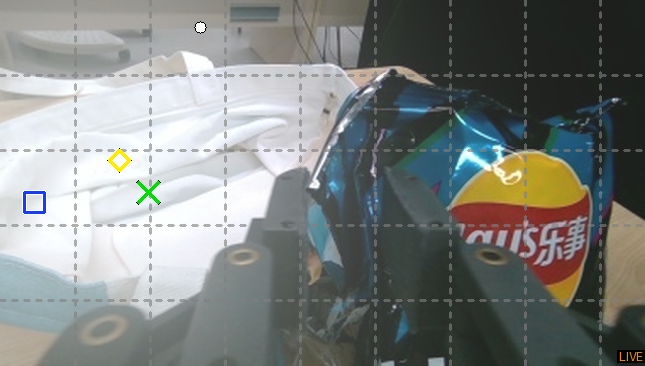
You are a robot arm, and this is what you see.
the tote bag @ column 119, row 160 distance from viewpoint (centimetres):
30
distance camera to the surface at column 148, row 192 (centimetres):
30
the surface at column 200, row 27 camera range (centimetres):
136
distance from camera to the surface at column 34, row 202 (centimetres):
26
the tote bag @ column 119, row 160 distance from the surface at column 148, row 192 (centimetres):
4
